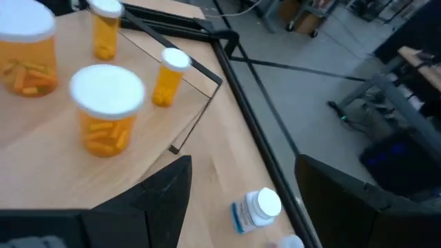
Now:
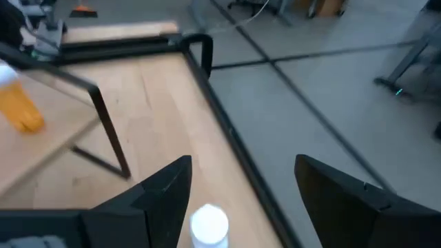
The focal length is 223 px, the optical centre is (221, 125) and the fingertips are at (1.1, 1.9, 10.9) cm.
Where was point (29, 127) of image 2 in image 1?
[167, 101]
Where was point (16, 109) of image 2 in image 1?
[169, 85]
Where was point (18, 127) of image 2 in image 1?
[158, 99]
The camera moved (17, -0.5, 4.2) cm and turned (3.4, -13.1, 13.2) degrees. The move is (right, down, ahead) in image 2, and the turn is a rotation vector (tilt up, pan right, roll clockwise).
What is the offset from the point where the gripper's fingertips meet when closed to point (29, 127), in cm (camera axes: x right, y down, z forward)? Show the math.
Same point in image 1: (167, 101)
Lens distortion: small
Corrected for the turn = (167, 101) rotated by (-3.4, 13.1, -13.2) degrees = (216, 122)
Parallax in x = 216 - 29 = 187 px
Pixels from centre = 216 - 221 = -5 px
Depth = (focal length * move right - pixels from centre * move ahead) / parallax = (223 * 17 - (-5) * 4.2) / 187 = (3791 - (-21)) / 187 = 3812 / 187 = 20.4 cm
Right of the camera ≈ -17.8 cm
Down from the camera ≈ 0.2 cm
From the fingertips = (right, down, depth) - fingertips = (-17.8, 0.2, 20.4) - (1.1, 1.9, 10.9) = (-18.9, -1.7, 9.5) cm
Between the fingers? no
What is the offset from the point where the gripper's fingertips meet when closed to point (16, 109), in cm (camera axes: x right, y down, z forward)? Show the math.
Same point in image 1: (169, 85)
Lens distortion: small
Corrected for the turn = (169, 85) rotated by (-3.4, 13.1, -13.2) degrees = (215, 106)
Parallax in x = 215 - 16 = 199 px
Pixels from centre = 215 - 221 = -6 px
Depth = (focal length * move right - pixels from centre * move ahead) / parallax = (223 * 17 - (-6) * 4.2) / 199 = (3791 - (-25.2)) / 199 = 3816.2 / 199 = 19.2 cm
Right of the camera ≈ -17.9 cm
Down from the camera ≈ -1.3 cm
From the fingertips = (right, down, depth) - fingertips = (-17.9, -1.3, 19.2) - (1.1, 1.9, 10.9) = (-19.0, -3.2, 8.3) cm
Between the fingers? no
